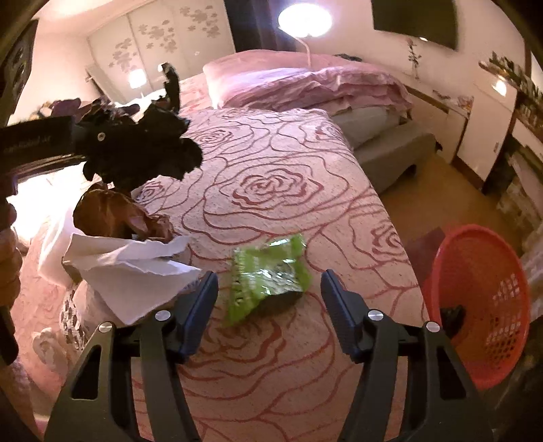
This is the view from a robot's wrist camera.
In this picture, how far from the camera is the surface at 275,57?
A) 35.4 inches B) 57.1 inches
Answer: A) 35.4 inches
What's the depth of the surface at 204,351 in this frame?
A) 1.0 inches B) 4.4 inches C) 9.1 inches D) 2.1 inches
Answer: B) 4.4 inches
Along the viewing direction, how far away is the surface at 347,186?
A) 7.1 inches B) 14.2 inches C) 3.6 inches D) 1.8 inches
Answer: A) 7.1 inches
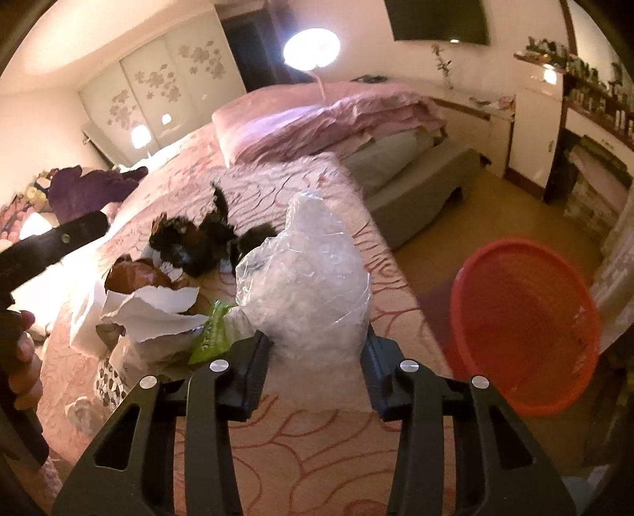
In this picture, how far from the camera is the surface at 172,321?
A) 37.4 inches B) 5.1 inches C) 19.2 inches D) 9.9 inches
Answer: B) 5.1 inches
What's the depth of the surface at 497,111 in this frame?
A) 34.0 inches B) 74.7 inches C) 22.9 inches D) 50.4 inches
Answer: A) 34.0 inches
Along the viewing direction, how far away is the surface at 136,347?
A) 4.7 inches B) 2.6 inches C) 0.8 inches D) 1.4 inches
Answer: A) 4.7 inches
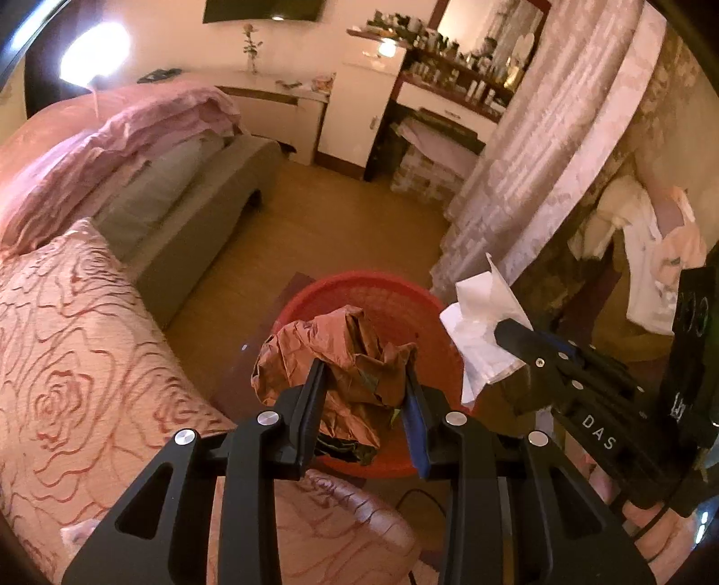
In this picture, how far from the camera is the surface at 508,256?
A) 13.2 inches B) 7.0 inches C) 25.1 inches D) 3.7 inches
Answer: C) 25.1 inches
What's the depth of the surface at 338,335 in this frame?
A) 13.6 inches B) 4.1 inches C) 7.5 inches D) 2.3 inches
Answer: B) 4.1 inches
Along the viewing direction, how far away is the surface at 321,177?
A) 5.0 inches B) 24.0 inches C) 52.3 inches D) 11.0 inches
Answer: C) 52.3 inches
